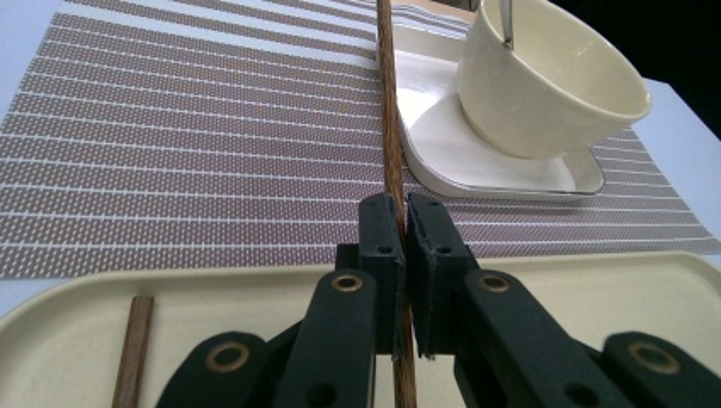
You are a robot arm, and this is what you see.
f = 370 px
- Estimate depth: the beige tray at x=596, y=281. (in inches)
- About 8.4 in
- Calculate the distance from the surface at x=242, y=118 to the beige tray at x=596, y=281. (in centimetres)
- About 22.1 cm
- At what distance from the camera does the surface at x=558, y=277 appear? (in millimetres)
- About 204 mm
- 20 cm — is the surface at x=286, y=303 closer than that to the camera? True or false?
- True
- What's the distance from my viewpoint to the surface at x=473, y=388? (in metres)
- About 0.070 m
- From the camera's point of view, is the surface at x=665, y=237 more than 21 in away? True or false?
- False
